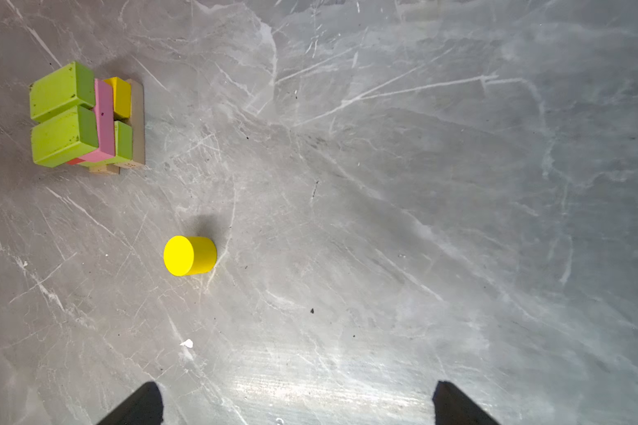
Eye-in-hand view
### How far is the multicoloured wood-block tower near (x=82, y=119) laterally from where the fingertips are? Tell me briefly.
Best guess: 16.9cm to the left.

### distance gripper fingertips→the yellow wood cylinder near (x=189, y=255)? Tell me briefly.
The gap is 15.0cm.

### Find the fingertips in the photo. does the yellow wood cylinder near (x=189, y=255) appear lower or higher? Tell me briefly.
The yellow wood cylinder near (x=189, y=255) is higher in the photo.

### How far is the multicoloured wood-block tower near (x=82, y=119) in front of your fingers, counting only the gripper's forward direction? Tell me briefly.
That'd be 17.9cm.

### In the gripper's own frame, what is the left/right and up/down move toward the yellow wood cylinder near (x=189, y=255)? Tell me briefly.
The gripper should go 8.0cm to the left and 2.0cm down.

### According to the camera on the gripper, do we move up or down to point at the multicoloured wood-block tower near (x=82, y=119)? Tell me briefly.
Up.

